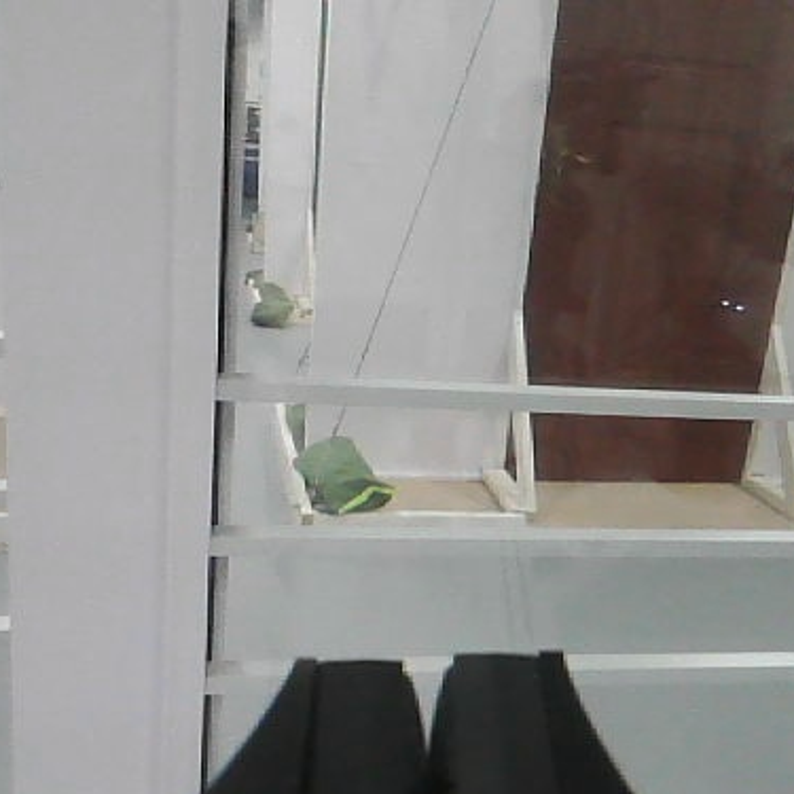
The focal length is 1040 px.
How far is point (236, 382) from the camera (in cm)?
42.3
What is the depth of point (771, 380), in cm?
48.1
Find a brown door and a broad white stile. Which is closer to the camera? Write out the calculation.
Brown door: pixel (684, 210), depth ≈ 47.4 cm
Broad white stile: pixel (111, 424), depth ≈ 41.9 cm
Compare the depths: 41.9 < 47.4
Answer: broad white stile
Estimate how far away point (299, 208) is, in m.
0.433
